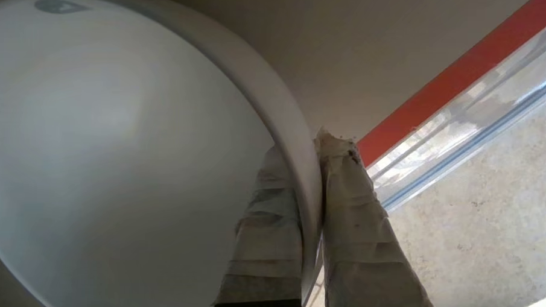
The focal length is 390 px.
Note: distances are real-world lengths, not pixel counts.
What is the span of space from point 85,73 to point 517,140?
2.011ft

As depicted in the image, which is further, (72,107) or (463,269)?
(463,269)

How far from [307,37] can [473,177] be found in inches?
22.20

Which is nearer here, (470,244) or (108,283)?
(108,283)

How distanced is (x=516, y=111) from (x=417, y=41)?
20.9cm

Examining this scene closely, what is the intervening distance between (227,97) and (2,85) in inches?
3.10

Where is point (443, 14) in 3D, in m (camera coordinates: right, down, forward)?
(0.056, -0.046, 0.128)

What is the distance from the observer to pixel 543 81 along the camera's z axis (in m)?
0.281

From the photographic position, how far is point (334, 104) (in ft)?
0.491

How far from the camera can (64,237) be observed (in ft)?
0.529

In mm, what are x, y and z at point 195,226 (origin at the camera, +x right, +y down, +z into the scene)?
(-35, 33, 173)

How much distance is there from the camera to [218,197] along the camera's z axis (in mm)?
168

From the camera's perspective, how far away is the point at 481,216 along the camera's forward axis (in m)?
0.622

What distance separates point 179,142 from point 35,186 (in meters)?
0.060

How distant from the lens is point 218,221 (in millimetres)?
170

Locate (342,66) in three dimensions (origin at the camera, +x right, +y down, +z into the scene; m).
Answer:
(0.026, -0.032, 0.144)

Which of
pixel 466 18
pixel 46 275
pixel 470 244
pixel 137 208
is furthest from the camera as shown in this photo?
pixel 470 244

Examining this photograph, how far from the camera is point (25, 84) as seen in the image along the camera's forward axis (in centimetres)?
14.2

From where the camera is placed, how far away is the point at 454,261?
0.657 m

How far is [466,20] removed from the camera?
0.126 meters

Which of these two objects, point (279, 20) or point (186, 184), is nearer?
point (279, 20)

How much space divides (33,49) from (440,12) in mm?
137

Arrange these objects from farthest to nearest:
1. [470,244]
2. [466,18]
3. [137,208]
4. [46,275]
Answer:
1. [470,244]
2. [137,208]
3. [46,275]
4. [466,18]
